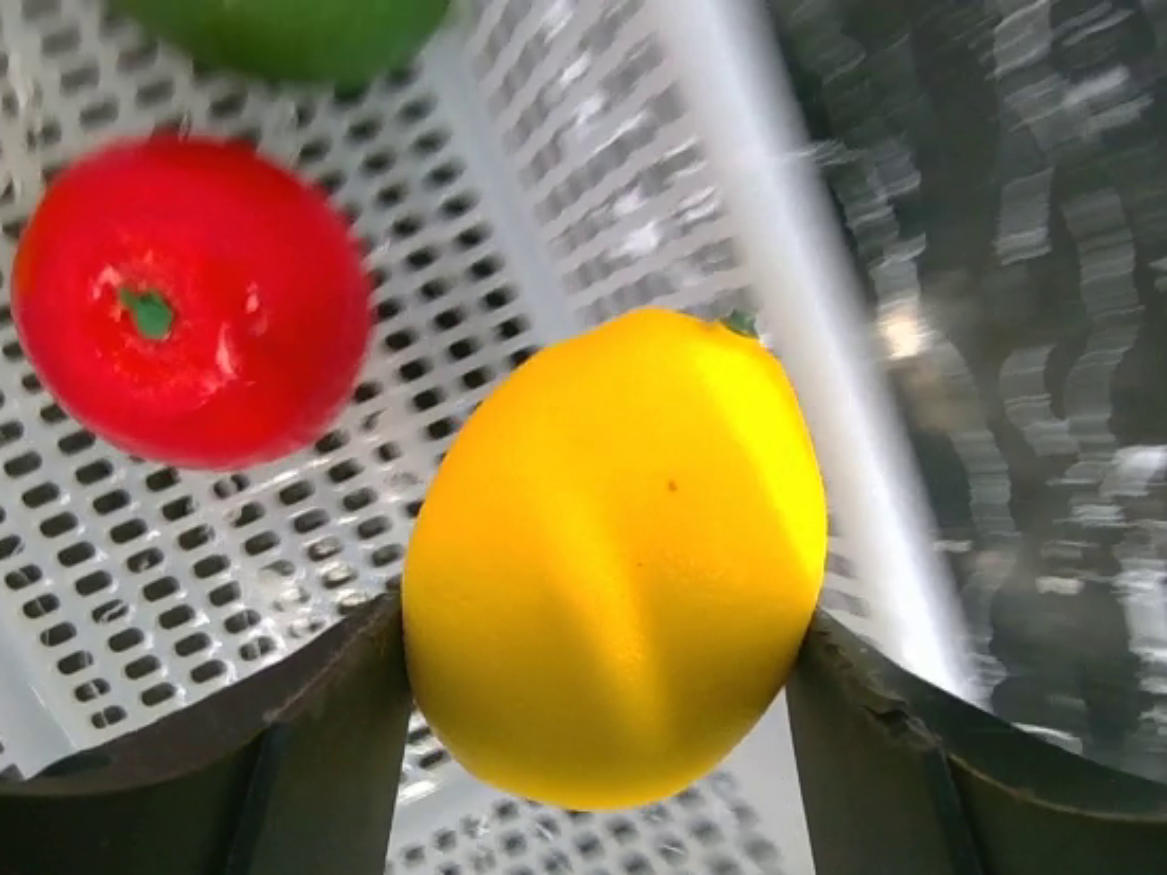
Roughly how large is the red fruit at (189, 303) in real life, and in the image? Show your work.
Actual size ~ 7.0 cm
Edges: (102, 435), (280, 168)
Size in the image = sqrt((280 - 102)**2 + (435 - 168)**2) = 321 px
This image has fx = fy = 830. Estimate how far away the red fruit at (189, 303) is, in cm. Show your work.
Distance from the camera = focal length * actual size / size in the image = 830 * 7.0 / 321 = 18.1 cm
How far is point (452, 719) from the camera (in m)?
0.13
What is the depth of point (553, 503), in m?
0.12
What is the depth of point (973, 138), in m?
0.27
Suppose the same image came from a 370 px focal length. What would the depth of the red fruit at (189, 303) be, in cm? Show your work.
Distance from the camera = focal length * actual size / size in the image = 370 * 7.0 / 321 = 8.1 cm
